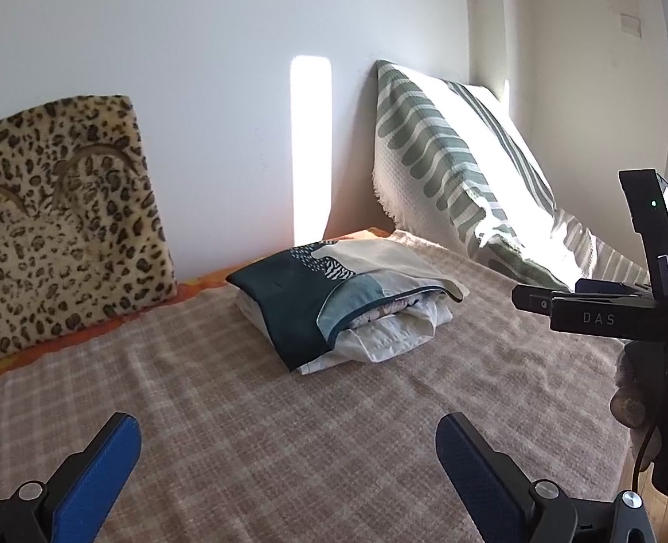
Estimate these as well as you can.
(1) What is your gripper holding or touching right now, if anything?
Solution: Nothing
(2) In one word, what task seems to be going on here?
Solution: Folding
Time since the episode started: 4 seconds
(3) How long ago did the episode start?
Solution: The episode started 4 seconds ago.
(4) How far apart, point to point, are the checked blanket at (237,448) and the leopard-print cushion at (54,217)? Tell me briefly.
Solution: About 430mm.
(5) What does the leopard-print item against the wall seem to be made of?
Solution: It seems to be made of soft, plush faux fur.
